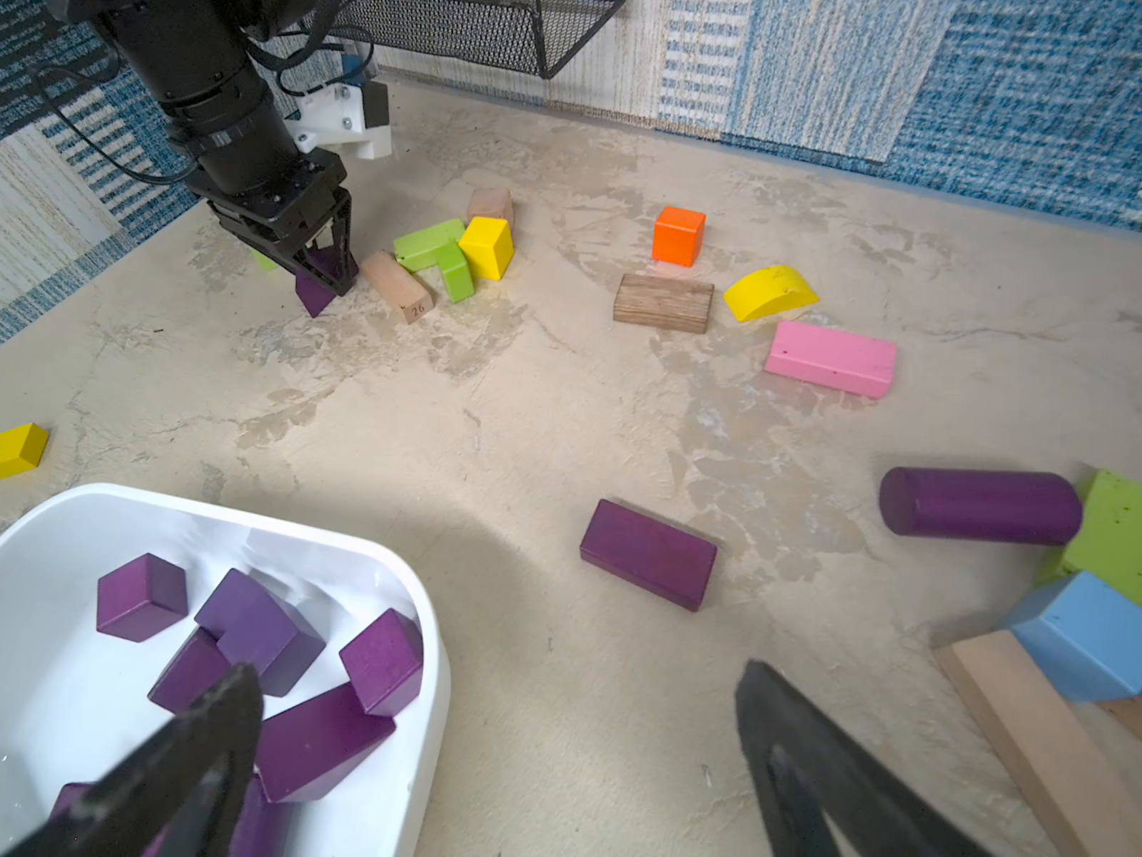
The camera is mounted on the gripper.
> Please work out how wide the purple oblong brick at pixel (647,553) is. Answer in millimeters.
Somewhere near 33 millimeters.
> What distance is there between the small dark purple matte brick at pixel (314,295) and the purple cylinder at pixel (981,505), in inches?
Straight line: 16.4 inches.
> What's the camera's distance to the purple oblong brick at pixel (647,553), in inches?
It's roughly 9.2 inches from the lens.
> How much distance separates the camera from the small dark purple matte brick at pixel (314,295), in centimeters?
It's about 38.2 centimeters away.
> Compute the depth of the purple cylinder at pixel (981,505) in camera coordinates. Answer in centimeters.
The purple cylinder at pixel (981,505) sits about 20.8 centimeters away.
